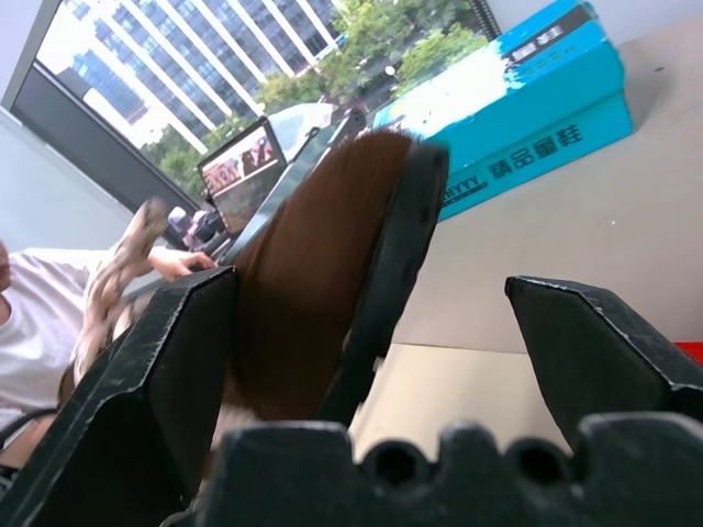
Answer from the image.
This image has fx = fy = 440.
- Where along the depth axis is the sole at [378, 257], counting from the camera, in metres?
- around 0.088 m
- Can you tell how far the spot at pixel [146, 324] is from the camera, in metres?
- around 0.067 m
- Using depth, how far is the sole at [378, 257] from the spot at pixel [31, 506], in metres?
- around 0.065 m
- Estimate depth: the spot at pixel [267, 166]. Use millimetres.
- around 868 mm
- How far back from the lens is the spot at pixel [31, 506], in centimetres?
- around 4.7 cm
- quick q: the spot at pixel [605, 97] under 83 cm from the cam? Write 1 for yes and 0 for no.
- 1
